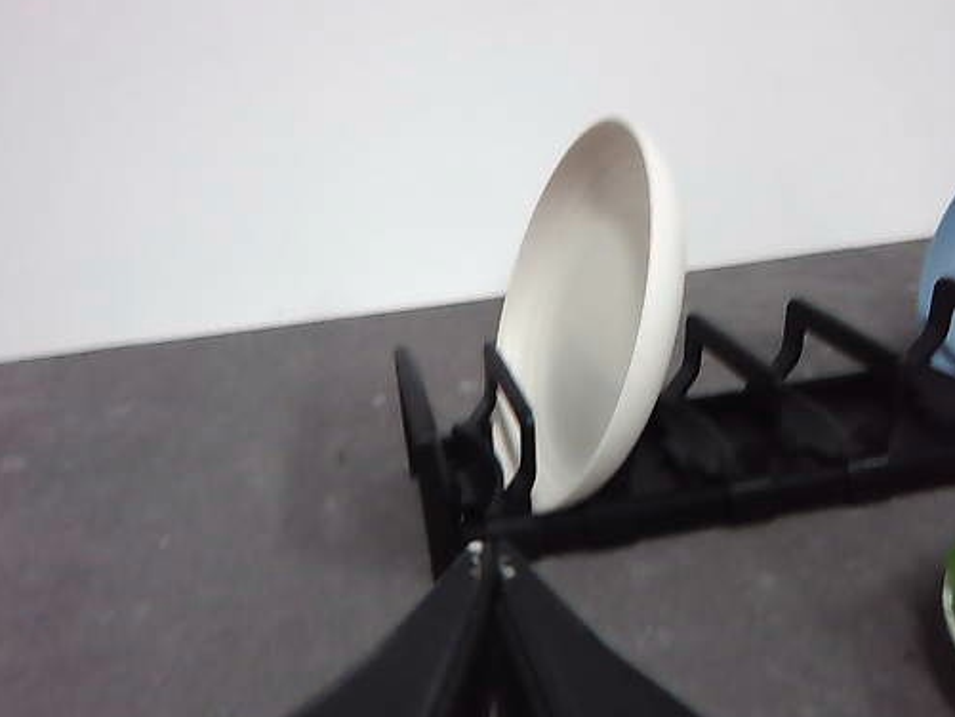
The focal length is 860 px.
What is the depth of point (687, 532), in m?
0.429
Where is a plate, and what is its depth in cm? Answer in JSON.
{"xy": [588, 321], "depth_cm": 44.5}
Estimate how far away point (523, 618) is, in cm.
10.4
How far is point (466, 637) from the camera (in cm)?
10.1
